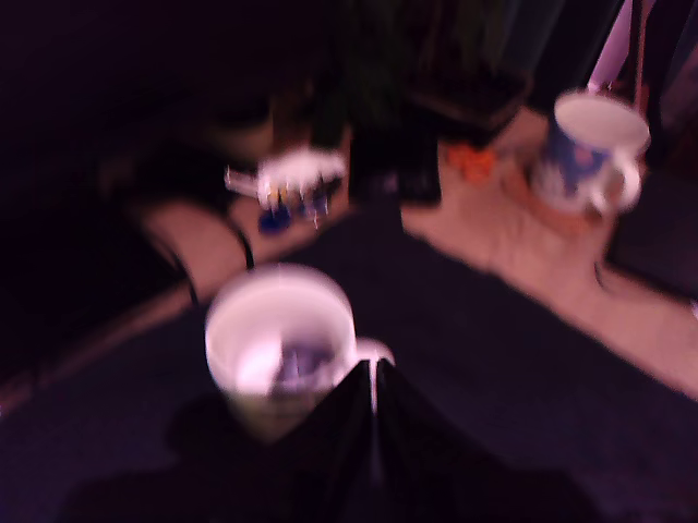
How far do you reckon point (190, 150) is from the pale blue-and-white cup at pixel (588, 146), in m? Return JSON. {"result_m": 0.355}
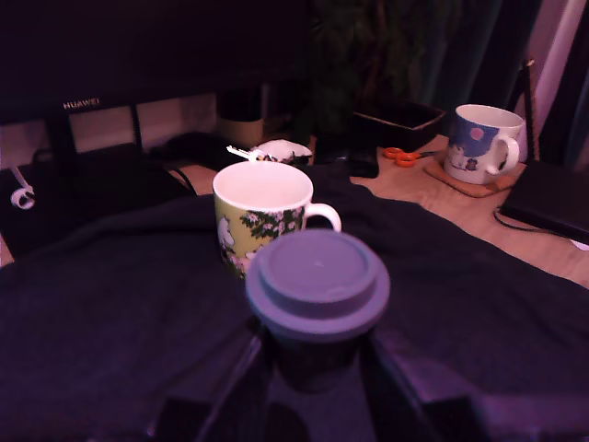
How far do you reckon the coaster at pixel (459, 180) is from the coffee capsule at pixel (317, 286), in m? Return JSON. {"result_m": 0.504}
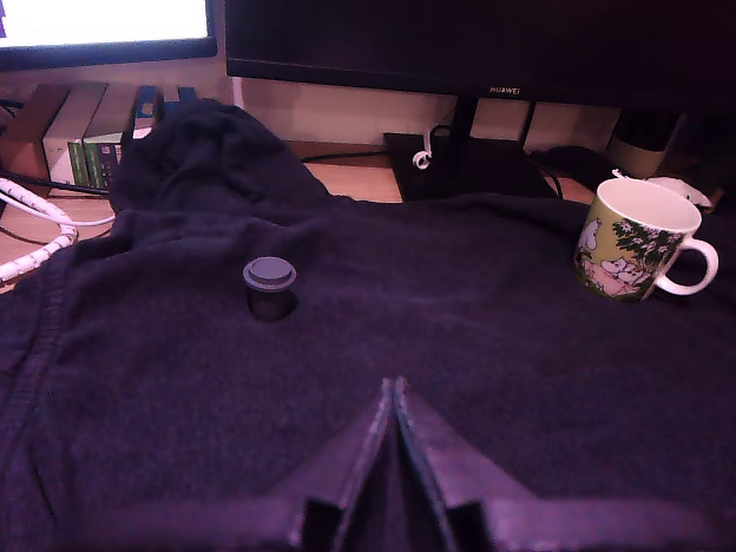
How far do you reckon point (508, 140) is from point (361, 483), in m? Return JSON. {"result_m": 0.686}
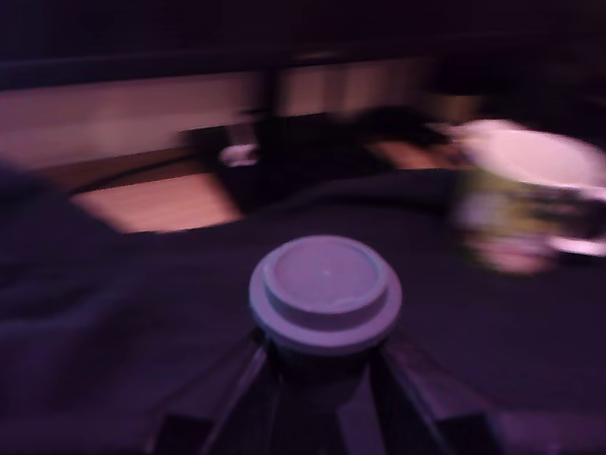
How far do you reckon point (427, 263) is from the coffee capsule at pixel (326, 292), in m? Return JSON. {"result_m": 0.233}
